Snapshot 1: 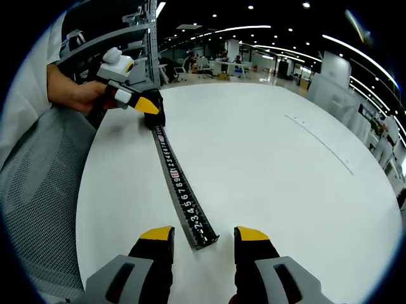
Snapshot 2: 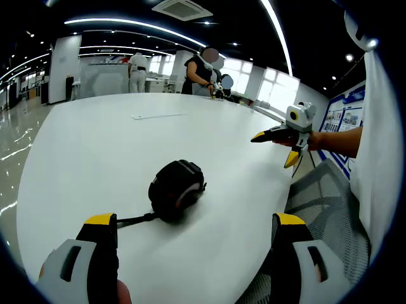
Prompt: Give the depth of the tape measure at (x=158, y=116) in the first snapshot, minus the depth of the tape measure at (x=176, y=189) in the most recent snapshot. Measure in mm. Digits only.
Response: 107

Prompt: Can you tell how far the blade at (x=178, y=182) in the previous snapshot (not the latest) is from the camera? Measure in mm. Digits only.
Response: 171

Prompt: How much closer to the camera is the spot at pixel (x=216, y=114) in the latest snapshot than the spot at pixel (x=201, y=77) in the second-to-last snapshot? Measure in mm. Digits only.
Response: 3104

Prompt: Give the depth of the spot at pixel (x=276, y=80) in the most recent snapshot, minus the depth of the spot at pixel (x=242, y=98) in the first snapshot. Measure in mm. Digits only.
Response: 4045

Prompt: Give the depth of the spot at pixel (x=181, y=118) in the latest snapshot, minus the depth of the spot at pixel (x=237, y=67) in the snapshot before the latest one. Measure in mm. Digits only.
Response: -3233

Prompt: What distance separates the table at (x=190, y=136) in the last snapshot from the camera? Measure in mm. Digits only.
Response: 483

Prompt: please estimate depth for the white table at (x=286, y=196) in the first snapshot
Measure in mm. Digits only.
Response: 168

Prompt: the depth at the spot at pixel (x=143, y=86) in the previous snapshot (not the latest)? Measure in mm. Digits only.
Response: 927

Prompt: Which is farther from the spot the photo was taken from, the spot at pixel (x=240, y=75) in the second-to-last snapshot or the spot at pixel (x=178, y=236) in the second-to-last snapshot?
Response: spot at pixel (x=240, y=75) in the second-to-last snapshot

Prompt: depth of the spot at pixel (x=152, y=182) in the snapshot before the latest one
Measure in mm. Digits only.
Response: 185

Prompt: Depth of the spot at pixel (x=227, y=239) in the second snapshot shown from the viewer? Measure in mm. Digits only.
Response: 188

